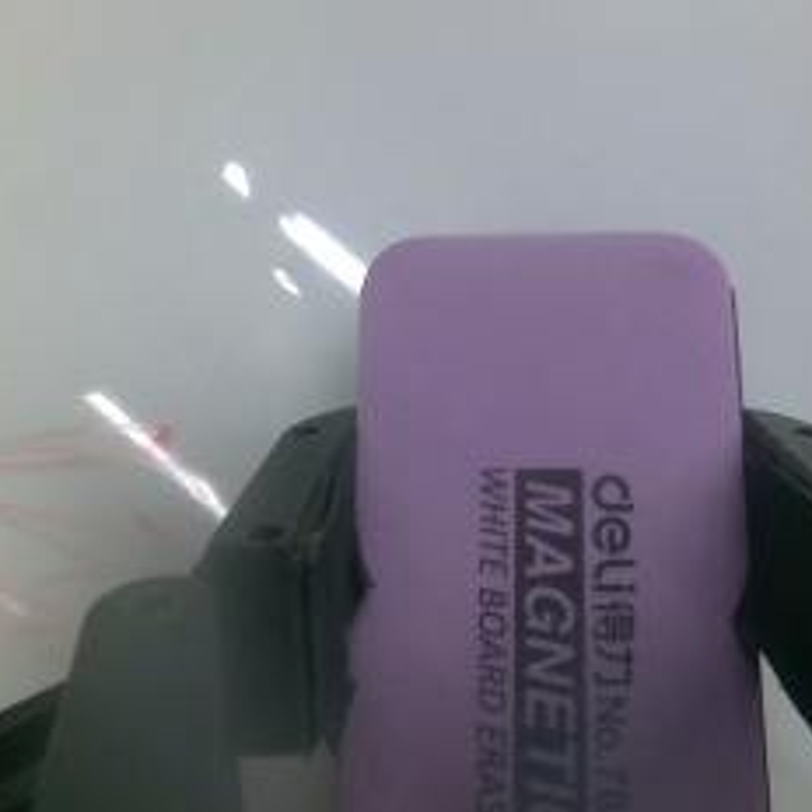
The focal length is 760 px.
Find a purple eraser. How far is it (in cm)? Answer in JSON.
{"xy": [554, 719], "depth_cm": 8.2}
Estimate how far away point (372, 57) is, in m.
0.140
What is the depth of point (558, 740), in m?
0.082
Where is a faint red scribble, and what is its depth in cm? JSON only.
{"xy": [1, 603], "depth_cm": 11.7}
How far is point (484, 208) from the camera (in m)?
0.135
